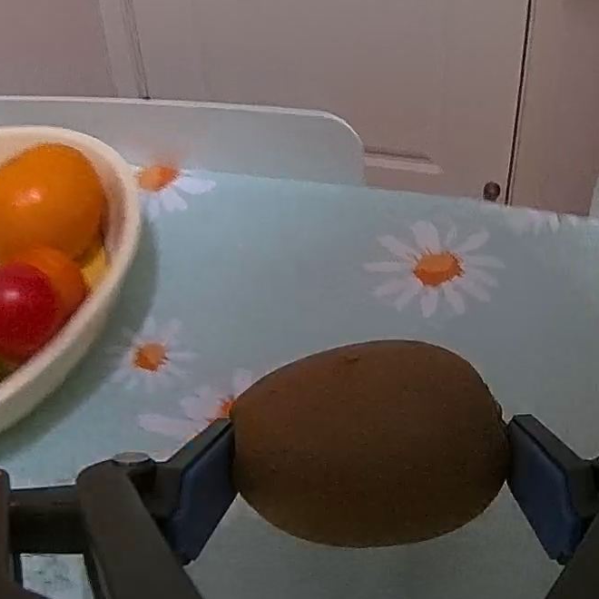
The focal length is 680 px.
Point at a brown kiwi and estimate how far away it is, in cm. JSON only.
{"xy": [371, 442], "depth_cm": 12.4}
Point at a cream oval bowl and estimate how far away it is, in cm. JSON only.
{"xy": [91, 322], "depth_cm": 20.4}
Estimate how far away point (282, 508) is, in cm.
13.0
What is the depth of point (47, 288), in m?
0.190
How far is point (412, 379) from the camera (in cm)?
13.2
